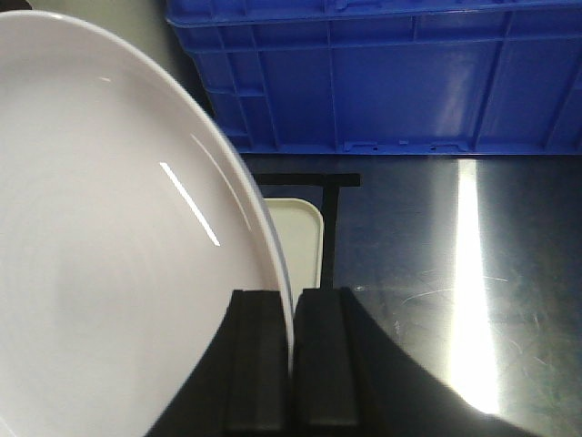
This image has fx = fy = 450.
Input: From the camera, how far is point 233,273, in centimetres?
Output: ~14.8 centimetres
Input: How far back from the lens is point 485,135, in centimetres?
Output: ~42.9 centimetres
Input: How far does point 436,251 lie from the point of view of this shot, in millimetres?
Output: ~398 millimetres
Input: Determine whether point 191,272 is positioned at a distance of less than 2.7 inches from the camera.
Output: no
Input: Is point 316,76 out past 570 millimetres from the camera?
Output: no
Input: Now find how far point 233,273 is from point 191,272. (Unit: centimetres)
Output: ~1.7 centimetres
